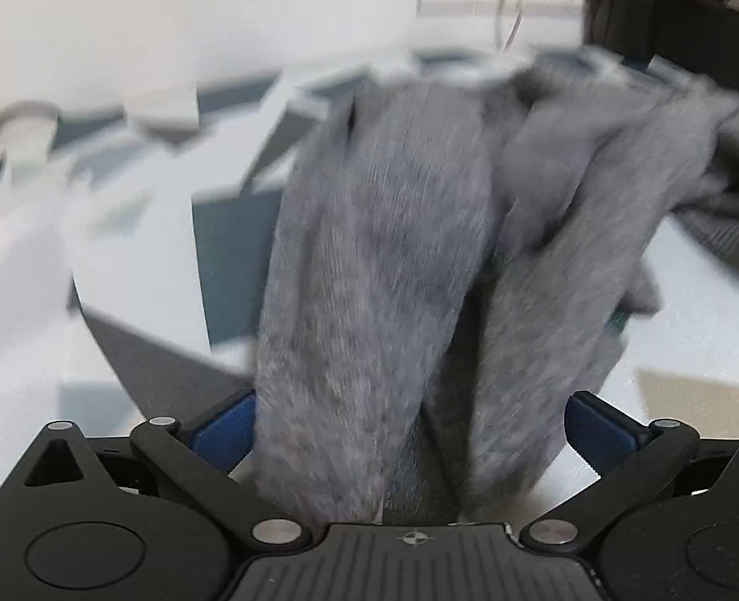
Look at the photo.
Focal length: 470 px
camera range to pixel (108, 463) - 8.4 cm.
Euclidean pixel (190, 501)–pixel (523, 44) - 74.0 cm.
further back: pixel (523, 44) or pixel (190, 501) - Pixel (523, 44).
pixel (108, 463) ↔ pixel (627, 25) distance - 79.1 cm.
pixel (139, 294) vs pixel (457, 53) farther - Pixel (457, 53).
estimated depth of pixel (689, 381) - 19.1 cm.
range to pixel (627, 25) - 55.2 cm.
Distance (pixel (139, 294), pixel (689, 381)) - 30.4 cm.
